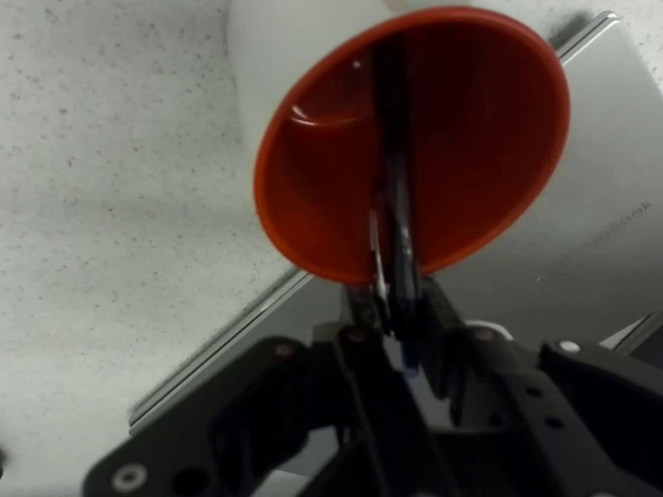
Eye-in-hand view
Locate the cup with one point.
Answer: 487,159
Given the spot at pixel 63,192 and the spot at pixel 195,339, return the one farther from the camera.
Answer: spot at pixel 195,339
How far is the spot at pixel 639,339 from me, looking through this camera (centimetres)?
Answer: 39.7
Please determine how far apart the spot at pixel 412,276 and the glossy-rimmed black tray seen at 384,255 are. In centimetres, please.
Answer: Can't see any glossy-rimmed black tray
